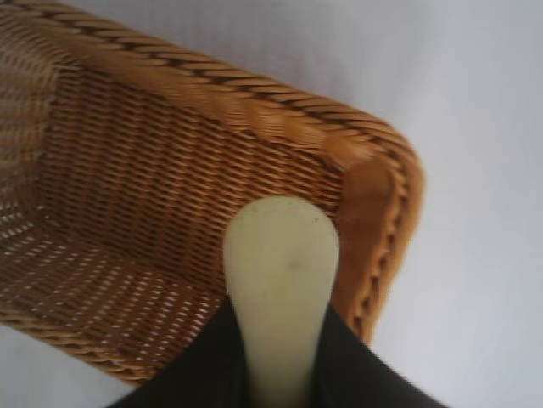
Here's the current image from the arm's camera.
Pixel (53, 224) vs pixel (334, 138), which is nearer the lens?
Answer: pixel (334, 138)
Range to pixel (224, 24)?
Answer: 29.4 centimetres
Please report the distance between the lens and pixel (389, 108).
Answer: 28.6 centimetres
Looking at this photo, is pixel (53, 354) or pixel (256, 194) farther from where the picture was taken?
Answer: pixel (53, 354)
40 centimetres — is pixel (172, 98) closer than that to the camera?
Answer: yes
